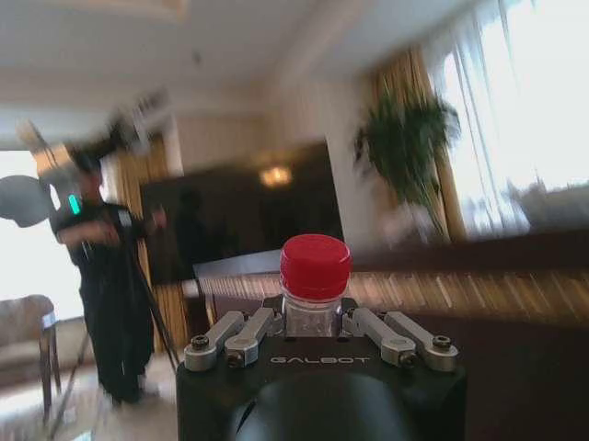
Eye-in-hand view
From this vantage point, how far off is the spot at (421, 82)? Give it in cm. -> 278.6 cm
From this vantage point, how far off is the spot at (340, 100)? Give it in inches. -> 120.4 in
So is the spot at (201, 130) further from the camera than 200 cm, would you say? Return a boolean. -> true
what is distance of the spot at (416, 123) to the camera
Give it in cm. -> 212.4 cm
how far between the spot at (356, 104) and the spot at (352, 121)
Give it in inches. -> 7.2 in
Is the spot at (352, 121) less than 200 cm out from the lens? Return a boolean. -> false
